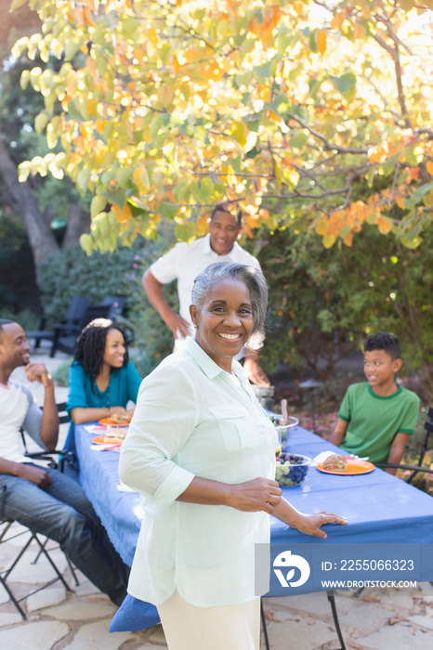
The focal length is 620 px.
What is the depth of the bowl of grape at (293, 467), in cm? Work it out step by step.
Opposite edges: (275, 464), (310, 464)
Real size ≈ 13.2 cm
Size in pixels = 310 − 275 = 35 px
Depth = focal length × real size ÷ size in pixels = 620 × 13.2 ÷ 35 = 233.8 cm
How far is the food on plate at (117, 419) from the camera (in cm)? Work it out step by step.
Opposite edges: (106, 420), (131, 418)
Real size ≈ 14.6 cm
Size in pixels = √((131 − 106)² + (420 − 418)²) = 25 px
Depth = focal length × real size ÷ size in pixels = 620 × 14.6 ÷ 25 = 362.1 cm
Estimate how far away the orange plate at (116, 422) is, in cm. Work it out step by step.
Opposite edges: (98, 420), (129, 423)
Real size ≈ 18.0 cm
Size in pixels = √((129 − 98)² + (423 − 420)²) = 31 px
Depth = focal length × real size ÷ size in pixels = 620 × 18.0 ÷ 31 = 360.0 cm
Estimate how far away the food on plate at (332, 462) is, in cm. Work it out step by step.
Opposite edges: (321, 463), (347, 463)
Real size ≈ 10.4 cm
Size in pixels = 347 − 321 = 26 px
Depth = focal length × real size ÷ size in pixels = 620 × 10.4 ÷ 26 = 248.0 cm
